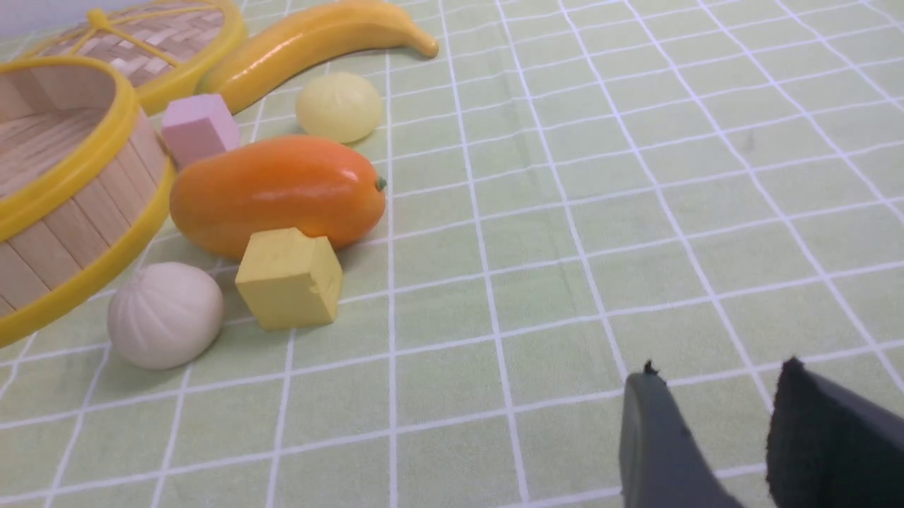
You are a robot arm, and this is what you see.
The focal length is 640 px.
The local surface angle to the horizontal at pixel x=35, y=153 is 3°.
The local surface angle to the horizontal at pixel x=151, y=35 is 10°.
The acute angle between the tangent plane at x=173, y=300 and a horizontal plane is 38°.
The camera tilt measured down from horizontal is 43°.
